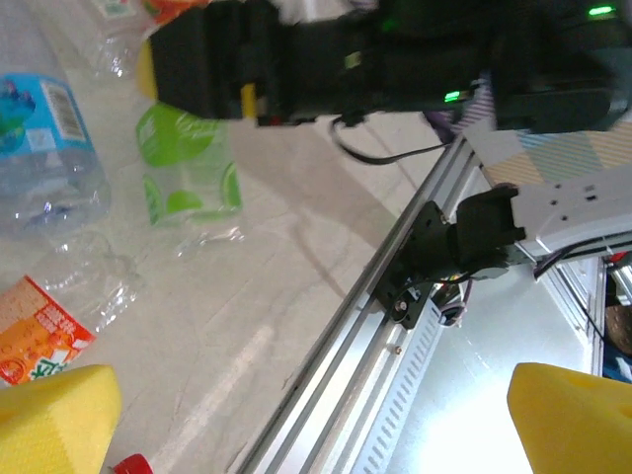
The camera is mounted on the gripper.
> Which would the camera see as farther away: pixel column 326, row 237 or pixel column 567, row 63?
pixel column 326, row 237
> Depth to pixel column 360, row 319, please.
approx. 0.430 metres
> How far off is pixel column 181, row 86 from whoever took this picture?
approx. 0.215 metres
